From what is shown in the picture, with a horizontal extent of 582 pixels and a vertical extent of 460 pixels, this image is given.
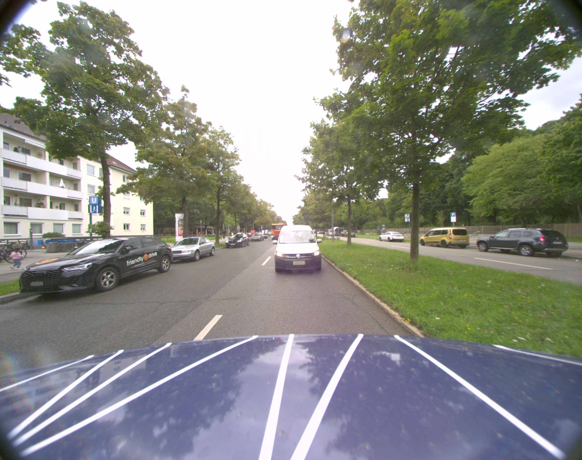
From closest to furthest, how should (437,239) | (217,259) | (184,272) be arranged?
(184,272)
(217,259)
(437,239)

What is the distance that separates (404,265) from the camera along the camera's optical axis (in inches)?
279

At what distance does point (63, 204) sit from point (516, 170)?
59.0 meters

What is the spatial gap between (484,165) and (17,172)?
188 ft

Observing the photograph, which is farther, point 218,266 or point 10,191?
point 10,191

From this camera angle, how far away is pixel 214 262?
11765 mm

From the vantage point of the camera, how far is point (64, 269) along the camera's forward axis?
523 centimetres

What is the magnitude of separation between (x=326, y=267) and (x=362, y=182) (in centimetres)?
442

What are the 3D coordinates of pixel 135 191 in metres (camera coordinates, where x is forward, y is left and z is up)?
(12.55, 9.63, 2.51)

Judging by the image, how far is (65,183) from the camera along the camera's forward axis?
1100 inches

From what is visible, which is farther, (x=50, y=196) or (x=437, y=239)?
(x=50, y=196)

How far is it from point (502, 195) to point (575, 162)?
1424 centimetres

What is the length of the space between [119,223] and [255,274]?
3929cm

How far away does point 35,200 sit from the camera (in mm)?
24580

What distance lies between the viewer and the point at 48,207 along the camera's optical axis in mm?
24816

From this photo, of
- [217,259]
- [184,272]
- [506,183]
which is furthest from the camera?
[506,183]

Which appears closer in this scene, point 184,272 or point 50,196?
point 184,272

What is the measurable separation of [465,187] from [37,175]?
58.8 metres

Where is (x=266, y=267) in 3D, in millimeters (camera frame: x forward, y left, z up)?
(9466, 1176, -1642)

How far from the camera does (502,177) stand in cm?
2567

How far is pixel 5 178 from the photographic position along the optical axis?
20.9m

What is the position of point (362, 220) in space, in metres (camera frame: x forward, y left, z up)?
(62.49, -21.63, 3.67)

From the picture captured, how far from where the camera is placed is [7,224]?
2150 centimetres
